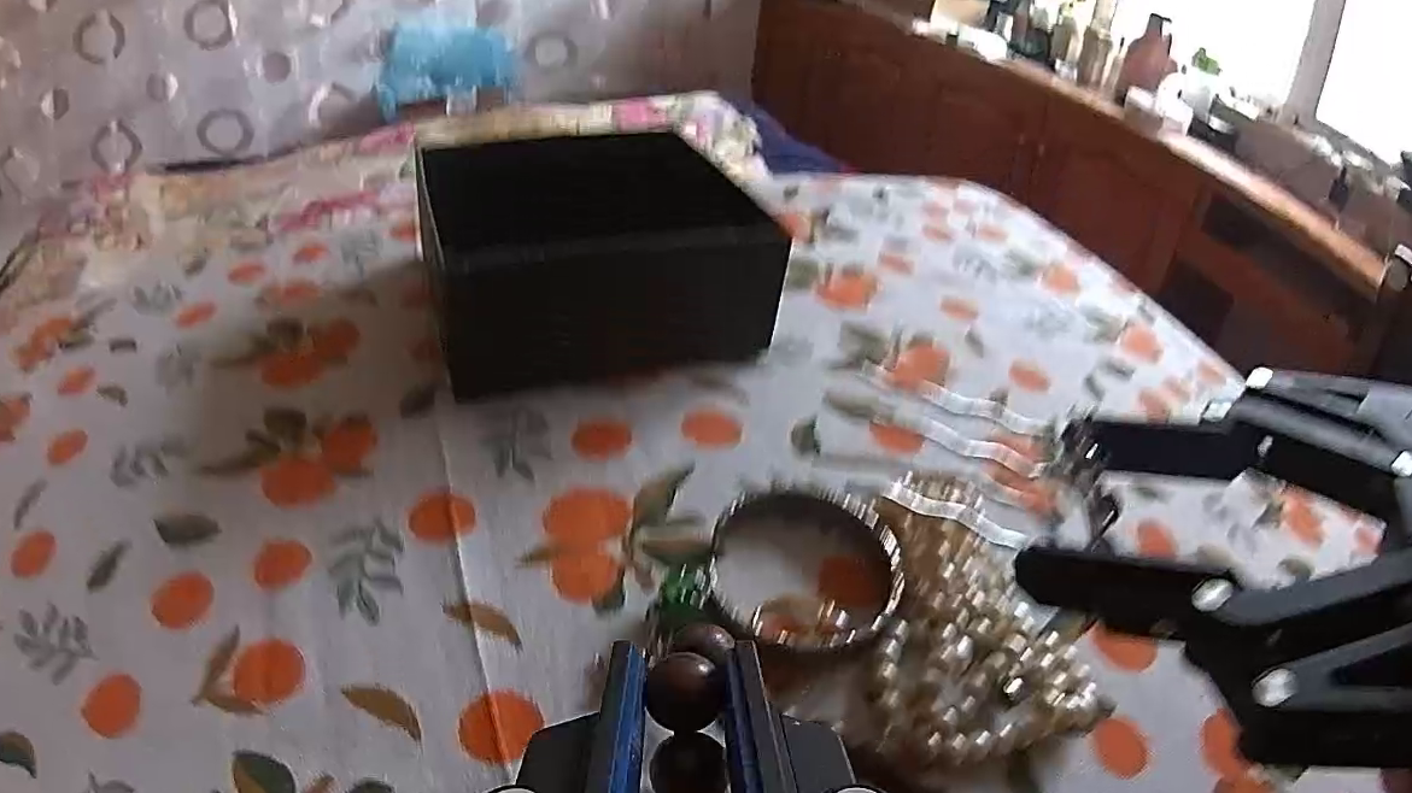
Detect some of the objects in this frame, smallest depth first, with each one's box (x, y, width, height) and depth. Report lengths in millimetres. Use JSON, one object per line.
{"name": "pearl necklace", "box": [865, 475, 246, 293], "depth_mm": 192}
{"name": "black open box", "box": [417, 130, 374, 270], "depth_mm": 230}
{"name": "silver bangle bracelet", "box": [707, 486, 199, 171], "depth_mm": 232}
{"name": "blue plastic bag", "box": [376, 20, 140, 101], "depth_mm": 1673}

